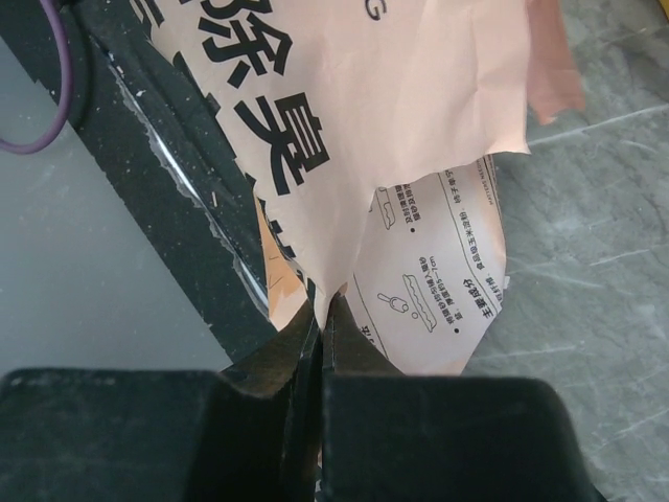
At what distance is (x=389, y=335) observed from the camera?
0.156 meters

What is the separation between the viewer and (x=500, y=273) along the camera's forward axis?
0.569 feet

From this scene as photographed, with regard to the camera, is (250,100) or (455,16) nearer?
(250,100)

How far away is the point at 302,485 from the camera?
0.247 feet

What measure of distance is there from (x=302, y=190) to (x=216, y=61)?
1.36 inches

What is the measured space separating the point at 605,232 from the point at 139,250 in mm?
315

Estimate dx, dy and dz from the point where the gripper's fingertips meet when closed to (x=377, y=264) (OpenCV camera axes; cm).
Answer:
(1.9, -1.3, 0.7)

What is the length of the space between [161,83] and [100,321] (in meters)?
0.194

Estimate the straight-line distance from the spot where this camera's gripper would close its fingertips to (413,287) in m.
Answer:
0.035

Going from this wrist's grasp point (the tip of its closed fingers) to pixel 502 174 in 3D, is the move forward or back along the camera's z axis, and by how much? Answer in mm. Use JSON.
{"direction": "forward", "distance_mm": 93}

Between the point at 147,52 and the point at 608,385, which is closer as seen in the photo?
the point at 608,385

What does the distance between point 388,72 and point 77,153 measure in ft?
0.948

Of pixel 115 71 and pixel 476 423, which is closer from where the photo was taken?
pixel 476 423

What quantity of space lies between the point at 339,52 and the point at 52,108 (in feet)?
0.990

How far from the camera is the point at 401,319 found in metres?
0.158

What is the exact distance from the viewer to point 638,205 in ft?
0.746

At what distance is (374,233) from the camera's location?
155mm

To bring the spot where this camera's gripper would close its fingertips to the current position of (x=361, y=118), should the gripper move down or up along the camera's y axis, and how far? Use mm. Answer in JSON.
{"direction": "up", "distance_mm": 56}

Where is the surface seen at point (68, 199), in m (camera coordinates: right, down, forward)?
(-0.216, -0.039, 0.320)

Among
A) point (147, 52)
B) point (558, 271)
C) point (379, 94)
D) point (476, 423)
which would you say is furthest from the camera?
point (147, 52)

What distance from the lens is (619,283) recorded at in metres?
0.236

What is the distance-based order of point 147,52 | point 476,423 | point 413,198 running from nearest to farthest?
point 476,423
point 413,198
point 147,52

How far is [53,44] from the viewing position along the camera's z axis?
30.0 cm

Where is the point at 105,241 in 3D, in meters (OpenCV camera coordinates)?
(-0.185, -0.006, 0.317)

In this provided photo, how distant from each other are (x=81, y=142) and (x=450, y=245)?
0.958ft

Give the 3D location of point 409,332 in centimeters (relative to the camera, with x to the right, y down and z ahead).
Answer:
(2.6, 3.2, 15.7)

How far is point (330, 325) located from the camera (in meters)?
0.106
